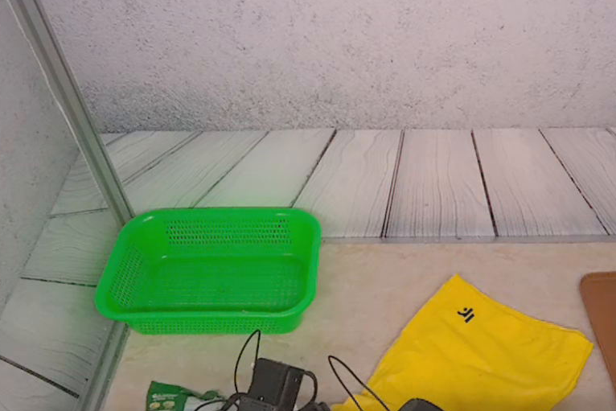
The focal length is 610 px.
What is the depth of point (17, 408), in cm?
85.0
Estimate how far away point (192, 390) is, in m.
1.007
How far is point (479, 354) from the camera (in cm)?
103.6
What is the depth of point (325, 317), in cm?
111.8
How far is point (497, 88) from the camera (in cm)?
101.8
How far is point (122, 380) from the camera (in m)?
1.038
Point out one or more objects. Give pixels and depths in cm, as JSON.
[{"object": "green plastic basket", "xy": [165, 271], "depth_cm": 118.0}]
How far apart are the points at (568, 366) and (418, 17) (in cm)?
60.1
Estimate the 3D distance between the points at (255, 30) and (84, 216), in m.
0.451
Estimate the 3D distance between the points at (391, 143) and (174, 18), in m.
0.402
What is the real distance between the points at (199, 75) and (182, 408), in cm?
54.2
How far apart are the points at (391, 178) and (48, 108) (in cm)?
58.6
